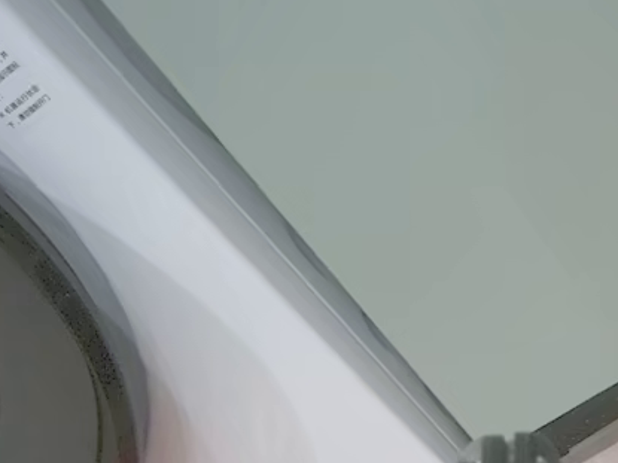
For this image, is pixel 347,57 less than 80 centimetres away from the camera? (yes/no)
yes
Is pixel 614,139 or is pixel 314,419 the farther one from the camera?
pixel 314,419
Along the viewing direction, how far away is pixel 107,61? I need it in cm. A rough figure will do. Spell it out.
forty-nine centimetres
